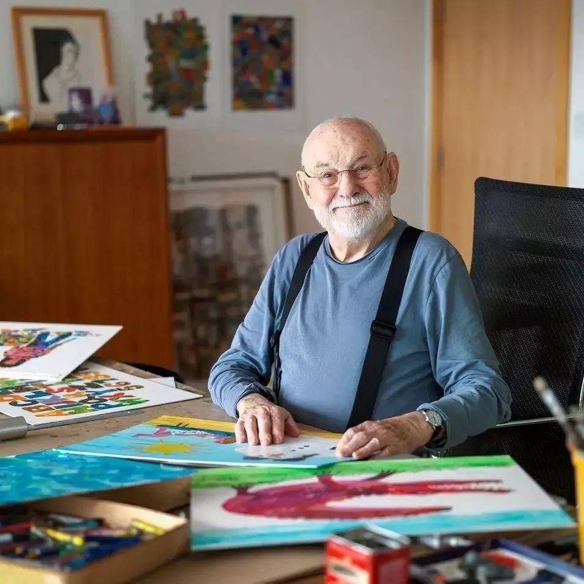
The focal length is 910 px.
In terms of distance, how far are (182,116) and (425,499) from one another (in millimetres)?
3868

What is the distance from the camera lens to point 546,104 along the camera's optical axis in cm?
423

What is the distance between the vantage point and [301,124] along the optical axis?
5039 mm

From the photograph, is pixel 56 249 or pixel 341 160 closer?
pixel 341 160

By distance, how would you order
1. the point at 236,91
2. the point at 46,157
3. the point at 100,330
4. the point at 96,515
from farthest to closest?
the point at 236,91 → the point at 46,157 → the point at 100,330 → the point at 96,515

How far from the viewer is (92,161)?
407 centimetres

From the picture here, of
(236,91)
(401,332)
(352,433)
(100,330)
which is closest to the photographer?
(352,433)

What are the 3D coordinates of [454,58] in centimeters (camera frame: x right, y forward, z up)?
(89, 498, 128)

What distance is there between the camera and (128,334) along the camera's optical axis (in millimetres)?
4219

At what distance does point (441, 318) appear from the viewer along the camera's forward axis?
1790mm

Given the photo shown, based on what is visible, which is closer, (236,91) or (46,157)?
(46,157)

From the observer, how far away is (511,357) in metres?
2.13

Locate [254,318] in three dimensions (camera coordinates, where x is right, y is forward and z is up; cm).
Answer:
(-8, 202, -6)

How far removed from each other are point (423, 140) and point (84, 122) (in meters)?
2.03

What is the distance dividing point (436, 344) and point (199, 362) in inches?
126

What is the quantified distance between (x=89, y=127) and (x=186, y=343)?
1291mm

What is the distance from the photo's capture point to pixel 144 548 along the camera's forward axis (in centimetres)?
107

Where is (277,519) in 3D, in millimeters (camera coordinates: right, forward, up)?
(-18, 1157, -289)

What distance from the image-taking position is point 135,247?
4.18 metres

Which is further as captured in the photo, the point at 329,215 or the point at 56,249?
the point at 56,249

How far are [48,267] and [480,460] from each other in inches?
121

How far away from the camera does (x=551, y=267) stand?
2053mm

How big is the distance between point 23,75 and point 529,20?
2.44 m
